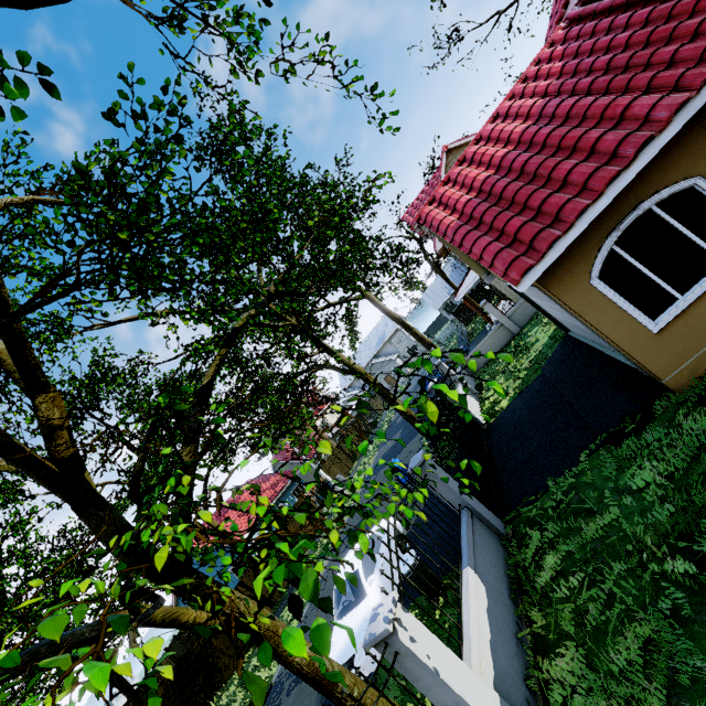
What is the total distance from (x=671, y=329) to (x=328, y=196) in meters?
8.51

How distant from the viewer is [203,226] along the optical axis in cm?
527

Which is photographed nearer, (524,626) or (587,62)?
(524,626)

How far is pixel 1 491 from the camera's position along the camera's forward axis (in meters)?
16.2

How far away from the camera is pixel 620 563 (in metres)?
4.87

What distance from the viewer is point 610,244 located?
5750 millimetres

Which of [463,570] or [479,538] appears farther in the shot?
[479,538]

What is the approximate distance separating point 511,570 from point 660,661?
2832 millimetres

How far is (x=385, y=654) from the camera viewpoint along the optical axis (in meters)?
3.89

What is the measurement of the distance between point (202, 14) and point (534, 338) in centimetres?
1471

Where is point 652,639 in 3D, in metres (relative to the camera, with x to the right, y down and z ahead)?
(3.38, 3.23, 3.99)

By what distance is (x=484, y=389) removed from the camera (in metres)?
15.8

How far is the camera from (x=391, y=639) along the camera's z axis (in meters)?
3.83

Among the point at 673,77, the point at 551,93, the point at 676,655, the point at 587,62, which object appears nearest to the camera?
the point at 676,655

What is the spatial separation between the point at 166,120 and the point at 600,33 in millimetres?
7937

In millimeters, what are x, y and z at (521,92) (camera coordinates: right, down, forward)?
(3708, -5751, 7781)

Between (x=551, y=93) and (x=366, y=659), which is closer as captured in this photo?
(x=551, y=93)

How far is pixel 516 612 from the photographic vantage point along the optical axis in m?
5.50

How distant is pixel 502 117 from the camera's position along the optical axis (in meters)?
8.04

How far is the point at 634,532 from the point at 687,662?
5.92 feet

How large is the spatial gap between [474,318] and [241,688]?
33.0 metres

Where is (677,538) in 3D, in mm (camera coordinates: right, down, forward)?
(4113, 2353, 4469)

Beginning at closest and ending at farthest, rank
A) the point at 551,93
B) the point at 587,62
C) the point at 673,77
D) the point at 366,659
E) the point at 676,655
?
the point at 676,655 < the point at 673,77 < the point at 587,62 < the point at 551,93 < the point at 366,659
